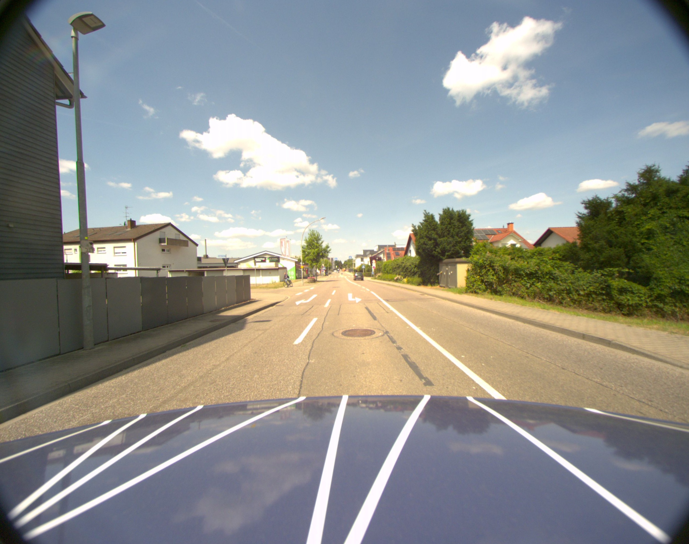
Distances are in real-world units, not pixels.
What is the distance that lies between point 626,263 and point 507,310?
31.3 ft

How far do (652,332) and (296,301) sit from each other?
13.8 m

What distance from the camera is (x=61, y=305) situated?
15.2ft

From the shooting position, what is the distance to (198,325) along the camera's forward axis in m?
7.96

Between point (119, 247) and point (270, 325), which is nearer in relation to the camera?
point (270, 325)

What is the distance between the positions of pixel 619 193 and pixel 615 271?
16.5 ft

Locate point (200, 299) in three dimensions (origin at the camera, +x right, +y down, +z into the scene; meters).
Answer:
(-5.37, 0.90, 8.93)

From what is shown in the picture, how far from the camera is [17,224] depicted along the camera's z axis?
6.17m

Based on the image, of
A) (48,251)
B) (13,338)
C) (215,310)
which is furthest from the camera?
(215,310)

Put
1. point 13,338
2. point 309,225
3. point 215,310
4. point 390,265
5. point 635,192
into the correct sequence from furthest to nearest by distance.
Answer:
point 390,265 > point 309,225 > point 635,192 > point 215,310 > point 13,338

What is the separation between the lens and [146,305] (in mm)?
6559

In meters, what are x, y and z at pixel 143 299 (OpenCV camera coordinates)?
(-5.41, 0.66, 6.46)

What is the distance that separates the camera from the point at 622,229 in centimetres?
1330

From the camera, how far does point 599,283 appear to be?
39.3 feet

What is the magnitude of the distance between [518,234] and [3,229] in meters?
43.8

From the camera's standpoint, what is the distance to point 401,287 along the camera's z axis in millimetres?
22825

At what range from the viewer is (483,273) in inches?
520

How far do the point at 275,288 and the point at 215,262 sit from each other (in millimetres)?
48352

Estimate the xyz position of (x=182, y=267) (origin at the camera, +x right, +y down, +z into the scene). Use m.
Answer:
(-29.58, -1.35, 43.75)

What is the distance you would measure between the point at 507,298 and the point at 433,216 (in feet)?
29.2

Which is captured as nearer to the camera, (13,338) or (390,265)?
(13,338)

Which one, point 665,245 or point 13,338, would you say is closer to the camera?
point 13,338

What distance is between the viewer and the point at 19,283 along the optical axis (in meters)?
6.20
